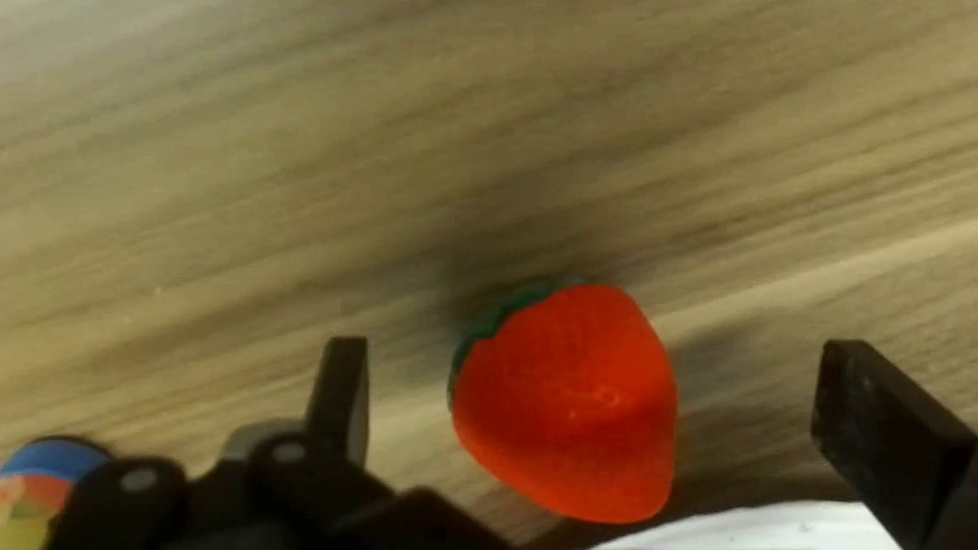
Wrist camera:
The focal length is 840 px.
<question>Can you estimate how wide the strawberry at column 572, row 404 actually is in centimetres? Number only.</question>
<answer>4.4</answer>
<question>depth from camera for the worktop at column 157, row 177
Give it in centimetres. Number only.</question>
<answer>17.8</answer>
